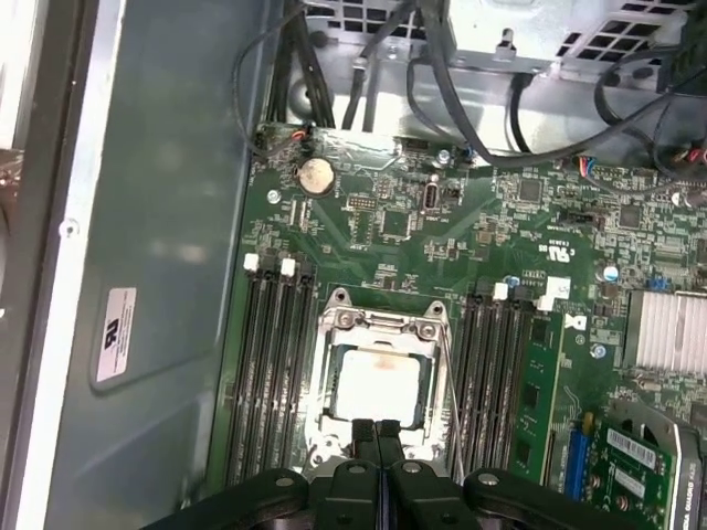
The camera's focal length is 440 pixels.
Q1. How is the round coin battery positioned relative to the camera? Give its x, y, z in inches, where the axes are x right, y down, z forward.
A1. -0.7, -2.1, 9.8

